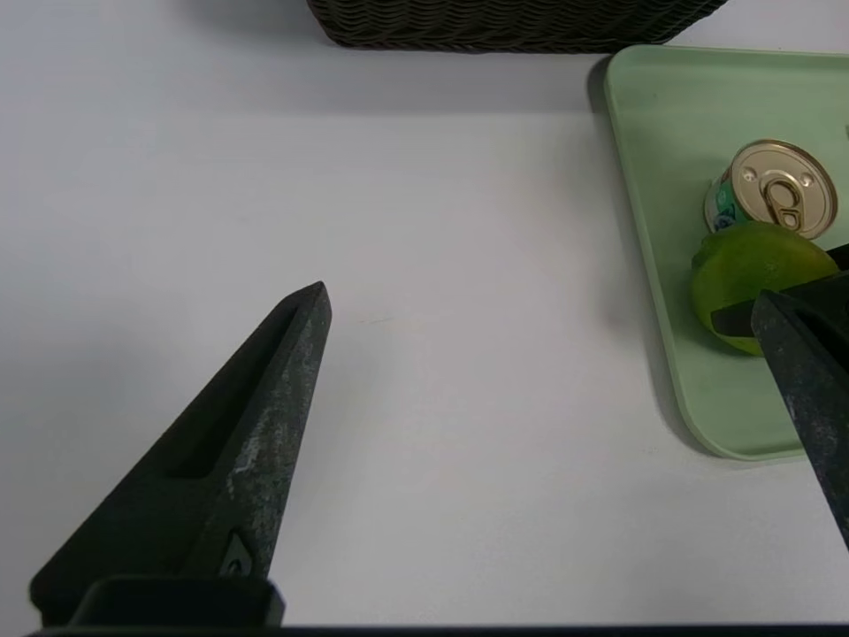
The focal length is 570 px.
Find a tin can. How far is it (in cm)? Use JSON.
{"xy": [773, 188], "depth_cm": 31.9}
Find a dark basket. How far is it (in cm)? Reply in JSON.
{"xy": [443, 25], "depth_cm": 32.6}
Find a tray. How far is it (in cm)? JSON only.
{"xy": [698, 100], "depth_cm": 37.9}
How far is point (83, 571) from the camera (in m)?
0.064
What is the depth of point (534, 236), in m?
0.321
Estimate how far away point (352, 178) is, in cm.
31.3
